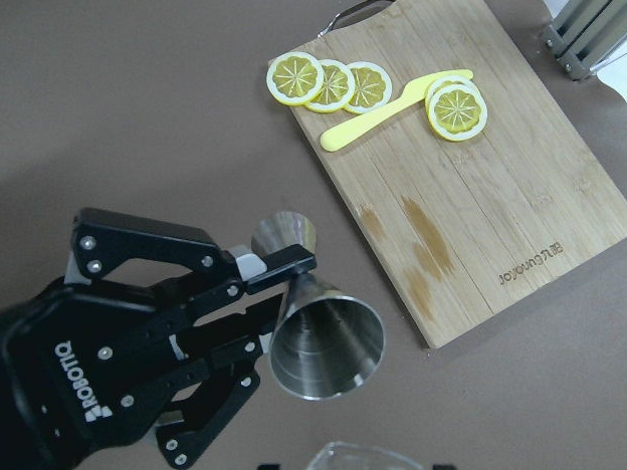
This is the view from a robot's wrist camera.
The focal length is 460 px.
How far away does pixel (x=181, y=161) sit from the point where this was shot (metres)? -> 0.471 metres
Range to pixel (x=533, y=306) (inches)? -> 17.5 inches
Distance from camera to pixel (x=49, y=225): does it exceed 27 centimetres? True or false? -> true
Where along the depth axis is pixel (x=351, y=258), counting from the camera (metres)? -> 0.453 metres
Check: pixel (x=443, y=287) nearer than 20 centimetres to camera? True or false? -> false
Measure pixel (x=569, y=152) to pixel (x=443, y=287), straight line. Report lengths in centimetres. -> 18.9 centimetres
